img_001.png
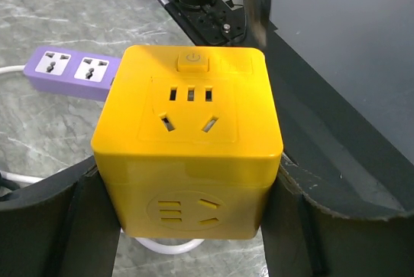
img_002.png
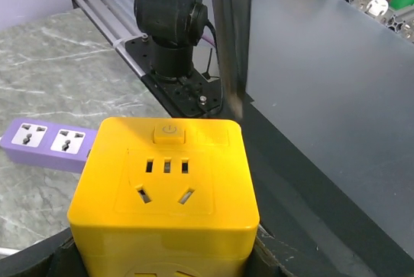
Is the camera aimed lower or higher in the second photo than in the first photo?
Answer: higher
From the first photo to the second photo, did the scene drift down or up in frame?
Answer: down
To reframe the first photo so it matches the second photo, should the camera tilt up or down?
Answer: up
